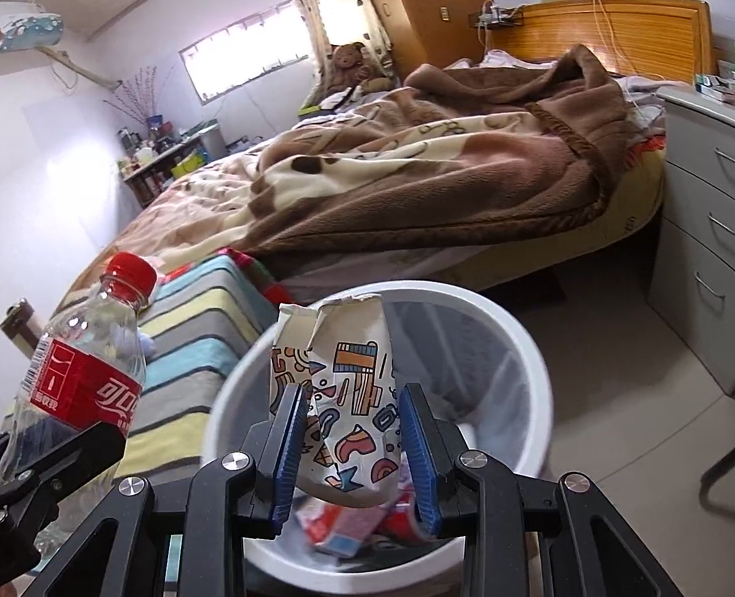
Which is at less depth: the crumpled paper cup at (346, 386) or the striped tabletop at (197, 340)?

crumpled paper cup

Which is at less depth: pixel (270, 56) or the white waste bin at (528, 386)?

white waste bin at (528, 386)

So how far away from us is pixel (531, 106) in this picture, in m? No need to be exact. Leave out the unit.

0.64

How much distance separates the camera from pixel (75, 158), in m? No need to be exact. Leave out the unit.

1.50

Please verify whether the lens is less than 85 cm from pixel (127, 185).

No.

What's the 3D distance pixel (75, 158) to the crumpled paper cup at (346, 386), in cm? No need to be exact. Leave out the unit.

247

